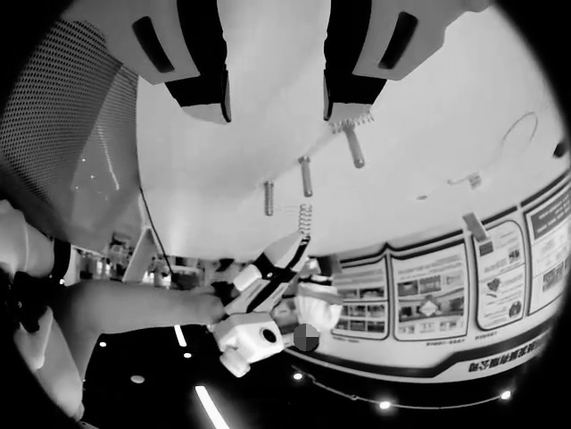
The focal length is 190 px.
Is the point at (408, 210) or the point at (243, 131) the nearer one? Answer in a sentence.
Measured from the camera, the closer of the point at (408, 210) and the point at (243, 131) is the point at (243, 131).
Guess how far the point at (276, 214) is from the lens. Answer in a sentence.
Along the camera's viewing axis, the point at (276, 214) is 0.476 m out.
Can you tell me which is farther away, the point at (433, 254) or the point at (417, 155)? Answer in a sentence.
Of the pair the point at (433, 254) and the point at (417, 155), the one farther out is the point at (433, 254).
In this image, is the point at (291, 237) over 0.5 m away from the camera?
no
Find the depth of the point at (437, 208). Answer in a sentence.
The point at (437, 208) lies at roughly 0.487 m from the camera.
